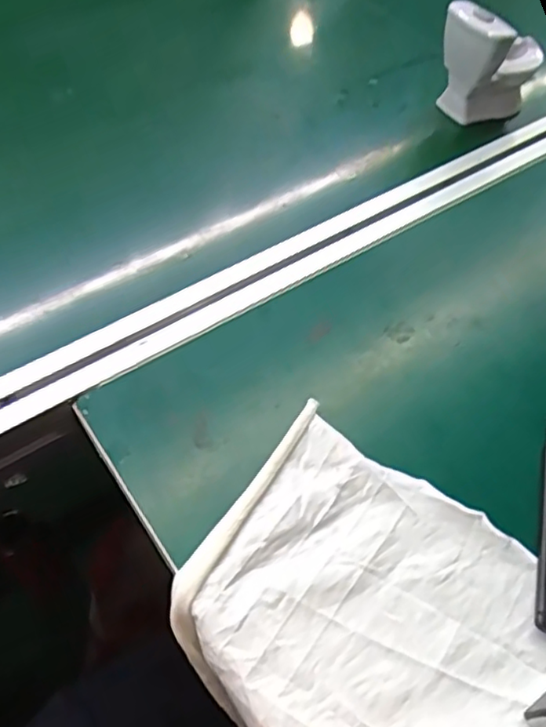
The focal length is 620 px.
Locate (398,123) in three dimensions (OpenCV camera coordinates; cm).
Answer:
(12.9, -24.6, 63.0)

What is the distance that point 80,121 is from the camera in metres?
0.757

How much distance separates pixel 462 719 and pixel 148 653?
296mm

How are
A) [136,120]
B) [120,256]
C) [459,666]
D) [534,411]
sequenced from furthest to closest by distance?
[534,411]
[120,256]
[136,120]
[459,666]

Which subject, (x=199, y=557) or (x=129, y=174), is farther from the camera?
(x=129, y=174)

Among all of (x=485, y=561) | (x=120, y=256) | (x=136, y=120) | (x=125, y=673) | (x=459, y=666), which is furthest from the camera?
(x=120, y=256)

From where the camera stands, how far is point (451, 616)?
33.7 cm

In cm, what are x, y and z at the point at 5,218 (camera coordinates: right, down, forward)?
(-40.3, -21.8, 92.9)

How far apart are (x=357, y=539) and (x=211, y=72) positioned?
65.4 centimetres

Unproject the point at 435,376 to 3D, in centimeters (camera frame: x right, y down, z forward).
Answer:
(42.8, 3.5, 162.5)

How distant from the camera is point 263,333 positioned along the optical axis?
43.47 inches

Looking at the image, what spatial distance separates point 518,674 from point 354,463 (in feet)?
0.454

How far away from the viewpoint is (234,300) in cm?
84.7

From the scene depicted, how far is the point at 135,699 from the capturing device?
1.661 ft

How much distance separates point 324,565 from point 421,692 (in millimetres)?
78

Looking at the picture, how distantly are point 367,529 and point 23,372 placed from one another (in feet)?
1.571

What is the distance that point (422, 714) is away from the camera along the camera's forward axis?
1.015 feet

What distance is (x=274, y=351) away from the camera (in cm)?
117.6

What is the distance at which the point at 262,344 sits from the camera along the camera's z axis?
3.686 feet

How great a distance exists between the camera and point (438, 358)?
158.9cm

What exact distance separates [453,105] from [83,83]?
0.414 metres

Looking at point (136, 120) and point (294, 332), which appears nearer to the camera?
point (136, 120)

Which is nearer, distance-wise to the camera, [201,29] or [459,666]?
[459,666]
